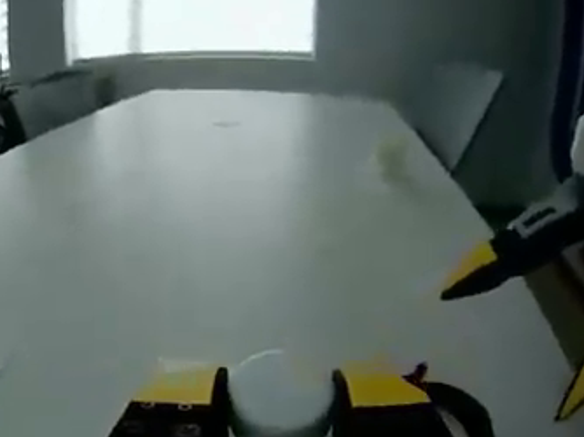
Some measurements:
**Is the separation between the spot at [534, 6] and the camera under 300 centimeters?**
yes

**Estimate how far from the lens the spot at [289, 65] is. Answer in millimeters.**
roughly 1908 millimeters

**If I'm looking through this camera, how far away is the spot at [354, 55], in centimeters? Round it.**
roughly 183 centimeters

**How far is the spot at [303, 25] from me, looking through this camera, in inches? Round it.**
roughly 72 inches

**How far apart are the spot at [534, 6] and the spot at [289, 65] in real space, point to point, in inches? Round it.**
roughly 59 inches

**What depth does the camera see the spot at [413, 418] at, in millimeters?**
roughly 77 millimeters

